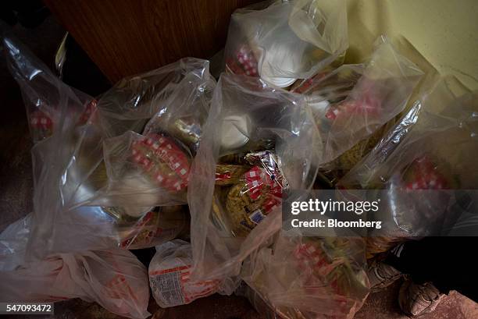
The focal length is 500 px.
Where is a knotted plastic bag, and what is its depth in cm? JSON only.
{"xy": [247, 171], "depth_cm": 88.5}
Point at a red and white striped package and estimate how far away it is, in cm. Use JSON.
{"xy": [176, 276], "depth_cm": 97.2}
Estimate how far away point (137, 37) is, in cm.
96.8
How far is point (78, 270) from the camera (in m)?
0.961
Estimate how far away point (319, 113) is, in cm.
93.1
